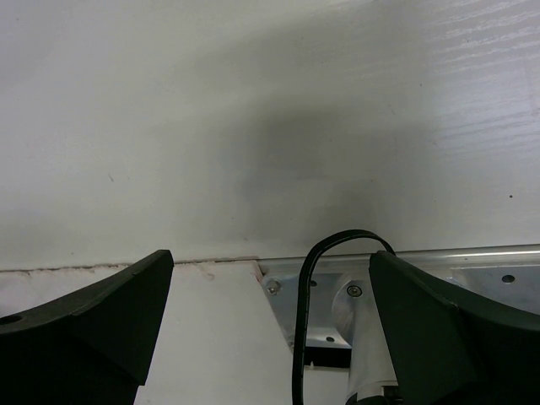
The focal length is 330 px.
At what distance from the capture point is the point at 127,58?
197mm

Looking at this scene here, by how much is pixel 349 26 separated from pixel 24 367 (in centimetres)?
16.9

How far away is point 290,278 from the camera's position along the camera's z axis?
0.242 metres

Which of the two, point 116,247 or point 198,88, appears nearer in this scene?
point 198,88

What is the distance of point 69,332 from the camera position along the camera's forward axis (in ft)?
0.239

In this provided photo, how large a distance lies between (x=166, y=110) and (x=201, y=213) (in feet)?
0.247

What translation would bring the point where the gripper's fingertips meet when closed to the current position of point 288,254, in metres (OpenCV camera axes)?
(0.011, 0.013, 0.091)

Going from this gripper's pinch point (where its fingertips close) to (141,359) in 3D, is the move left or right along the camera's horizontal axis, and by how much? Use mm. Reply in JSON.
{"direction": "left", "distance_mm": 43}

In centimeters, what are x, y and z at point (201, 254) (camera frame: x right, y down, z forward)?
(-6.0, 3.8, 26.8)

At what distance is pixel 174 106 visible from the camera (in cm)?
20.5

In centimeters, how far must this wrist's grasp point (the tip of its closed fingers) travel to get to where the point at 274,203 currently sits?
7.6

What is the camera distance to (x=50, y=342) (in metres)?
0.067

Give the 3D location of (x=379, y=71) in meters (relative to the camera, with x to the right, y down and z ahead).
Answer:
(0.051, -0.066, 0.162)

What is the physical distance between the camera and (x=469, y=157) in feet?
0.558

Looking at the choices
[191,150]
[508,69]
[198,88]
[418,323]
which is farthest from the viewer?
[191,150]

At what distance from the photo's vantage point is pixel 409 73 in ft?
0.520

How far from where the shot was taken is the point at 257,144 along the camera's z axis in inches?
7.95

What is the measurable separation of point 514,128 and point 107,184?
266 mm

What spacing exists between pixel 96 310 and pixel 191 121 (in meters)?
0.146

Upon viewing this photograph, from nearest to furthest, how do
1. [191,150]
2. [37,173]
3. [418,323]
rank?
[418,323]
[191,150]
[37,173]

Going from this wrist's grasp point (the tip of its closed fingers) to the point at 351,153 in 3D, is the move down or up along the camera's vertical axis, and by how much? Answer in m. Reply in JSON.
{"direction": "up", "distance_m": 0.051}

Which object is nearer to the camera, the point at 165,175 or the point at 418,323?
the point at 418,323

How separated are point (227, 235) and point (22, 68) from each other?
0.181m

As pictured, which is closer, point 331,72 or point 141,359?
point 141,359

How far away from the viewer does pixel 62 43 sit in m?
0.205

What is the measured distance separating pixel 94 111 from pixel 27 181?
11.7 cm

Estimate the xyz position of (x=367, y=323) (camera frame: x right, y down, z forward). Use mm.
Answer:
(55, 70, 198)
